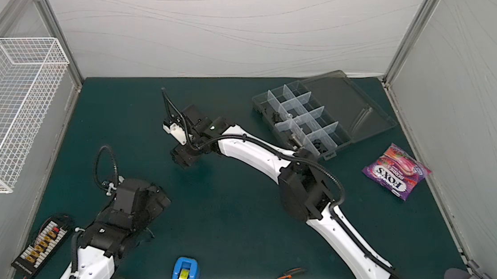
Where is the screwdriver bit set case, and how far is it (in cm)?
(54, 228), 86.1 cm
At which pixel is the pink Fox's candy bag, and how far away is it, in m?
(398, 172), 0.966 m
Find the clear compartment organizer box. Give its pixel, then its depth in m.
(326, 109), 1.108 m
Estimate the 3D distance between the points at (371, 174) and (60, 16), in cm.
110.1
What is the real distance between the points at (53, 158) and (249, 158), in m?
0.718
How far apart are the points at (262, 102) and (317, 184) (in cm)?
52.6
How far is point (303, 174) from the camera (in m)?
0.695
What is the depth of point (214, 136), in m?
0.764
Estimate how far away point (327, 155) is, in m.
0.980
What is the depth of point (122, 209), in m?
0.637
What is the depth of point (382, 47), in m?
1.178
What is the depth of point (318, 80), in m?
1.237
